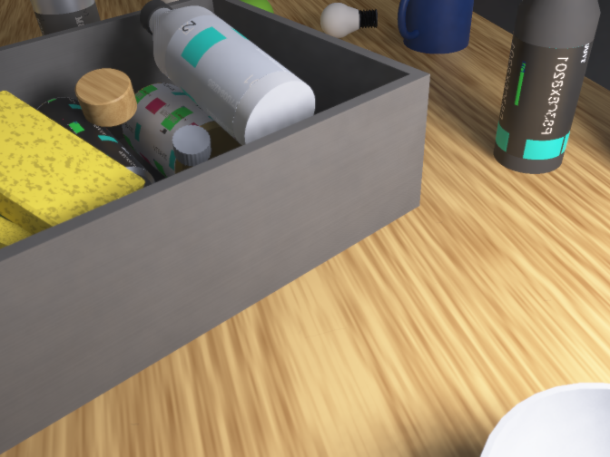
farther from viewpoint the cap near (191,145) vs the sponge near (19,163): The cap.
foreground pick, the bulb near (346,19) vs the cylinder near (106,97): The cylinder.
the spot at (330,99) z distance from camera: 51.0cm.
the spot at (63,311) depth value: 31.3cm.
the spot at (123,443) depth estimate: 33.2cm.
